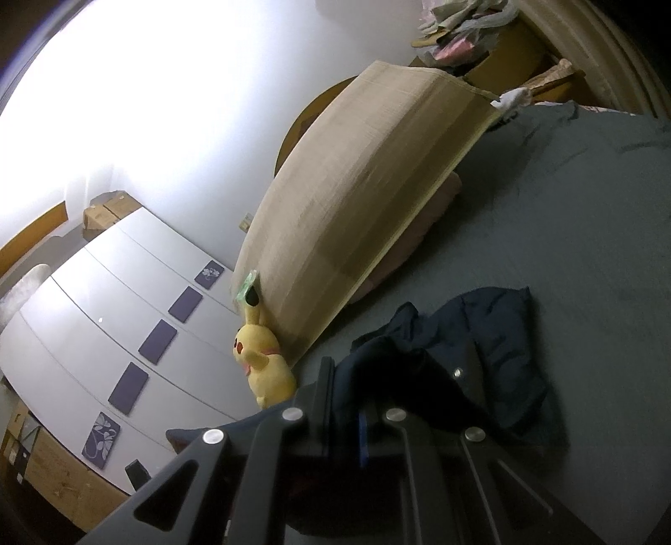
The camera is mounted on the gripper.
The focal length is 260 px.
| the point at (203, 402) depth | 136.5 cm. |
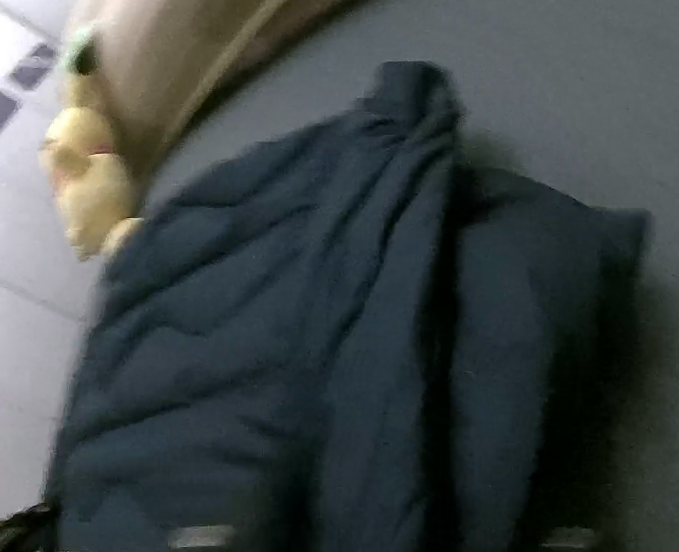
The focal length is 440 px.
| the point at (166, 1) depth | 55.3 cm. |
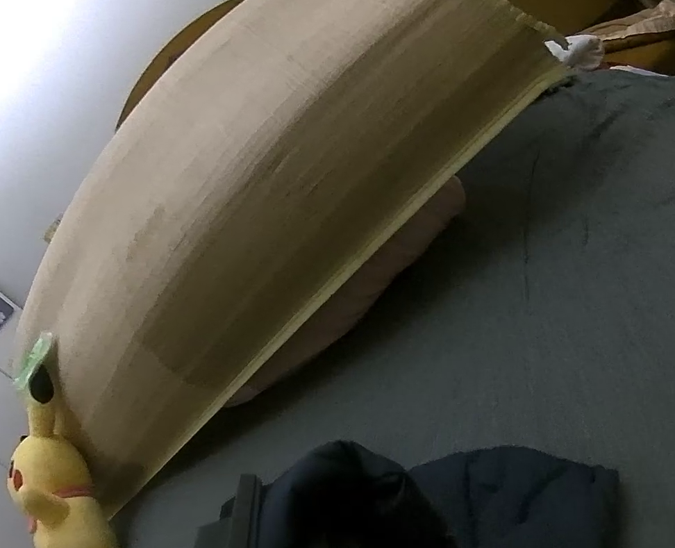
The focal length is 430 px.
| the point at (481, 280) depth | 47.2 cm. |
